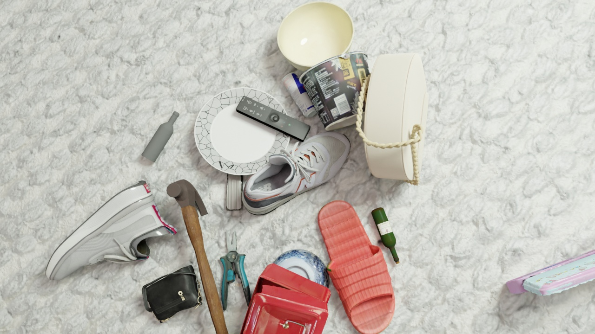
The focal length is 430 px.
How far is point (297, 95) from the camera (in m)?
0.842
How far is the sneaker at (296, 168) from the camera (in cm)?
77.8
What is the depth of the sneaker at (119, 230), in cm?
81.1
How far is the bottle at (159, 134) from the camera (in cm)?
87.4
